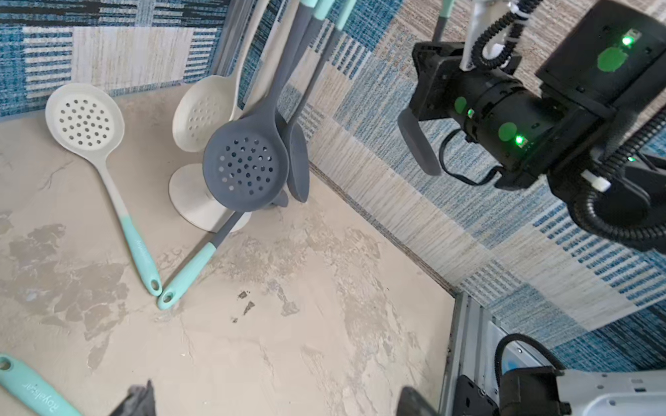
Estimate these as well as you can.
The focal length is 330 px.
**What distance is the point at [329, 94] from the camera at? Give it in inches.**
28.3 in.

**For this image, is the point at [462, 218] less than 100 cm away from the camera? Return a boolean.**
True

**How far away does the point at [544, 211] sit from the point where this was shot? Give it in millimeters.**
650 mm.

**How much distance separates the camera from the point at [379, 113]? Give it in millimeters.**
693 mm.

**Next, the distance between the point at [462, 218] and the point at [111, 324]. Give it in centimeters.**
62.5 cm.

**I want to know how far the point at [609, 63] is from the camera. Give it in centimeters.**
28.2 cm.

